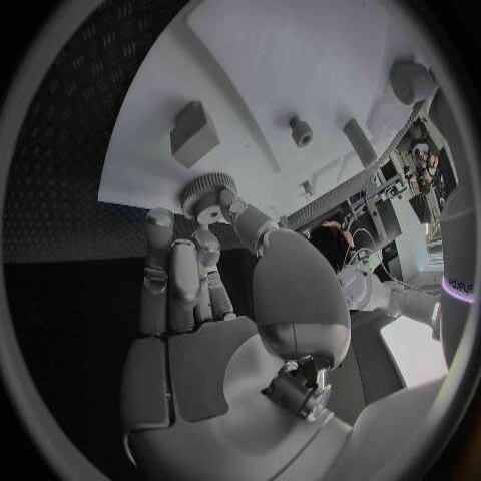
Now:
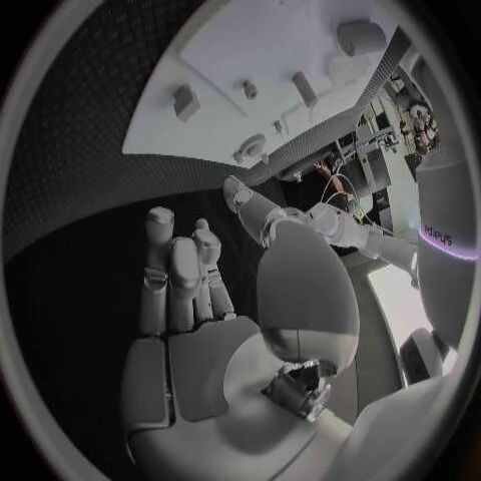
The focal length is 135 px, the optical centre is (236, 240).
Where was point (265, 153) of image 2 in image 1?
[284, 216]
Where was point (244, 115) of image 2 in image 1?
[274, 171]
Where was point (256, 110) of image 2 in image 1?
[292, 166]
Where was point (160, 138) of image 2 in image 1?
[154, 188]
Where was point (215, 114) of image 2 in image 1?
[238, 164]
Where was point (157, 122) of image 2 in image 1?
[147, 162]
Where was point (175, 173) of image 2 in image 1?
[178, 233]
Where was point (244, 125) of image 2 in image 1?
[270, 184]
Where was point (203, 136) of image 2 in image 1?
hidden
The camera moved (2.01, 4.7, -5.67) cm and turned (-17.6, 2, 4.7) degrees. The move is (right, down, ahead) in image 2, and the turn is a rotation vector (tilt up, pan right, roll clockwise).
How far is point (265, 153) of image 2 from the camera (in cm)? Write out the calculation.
Same point in image 1: (284, 216)
Lens distortion: too large to triangulate
Estimated depth ≈ 37.1 cm
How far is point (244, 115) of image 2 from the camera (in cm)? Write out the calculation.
Same point in image 1: (274, 171)
Lens distortion: too large to triangulate
Estimated depth ≈ 17.8 cm
